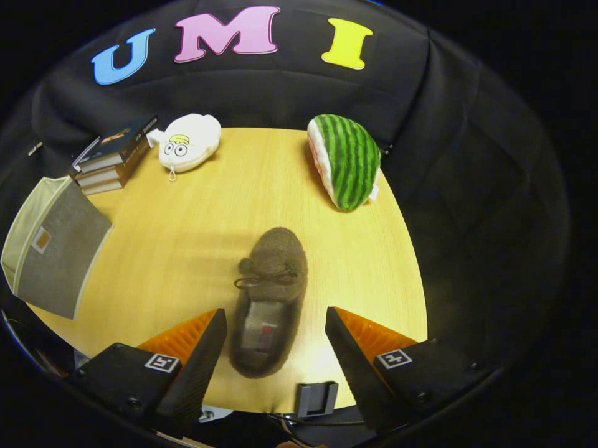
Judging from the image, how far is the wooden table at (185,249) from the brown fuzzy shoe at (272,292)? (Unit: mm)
Estimated: 192mm.
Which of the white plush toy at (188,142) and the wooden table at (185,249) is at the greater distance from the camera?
It's the white plush toy.
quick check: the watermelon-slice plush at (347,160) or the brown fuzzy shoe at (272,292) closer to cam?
The brown fuzzy shoe is in front.
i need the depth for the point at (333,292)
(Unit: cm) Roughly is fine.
About 30cm from the camera.
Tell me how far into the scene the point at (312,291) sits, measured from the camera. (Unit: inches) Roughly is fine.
Somewhere near 12in.
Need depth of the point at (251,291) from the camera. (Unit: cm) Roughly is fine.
Its depth is about 22cm.
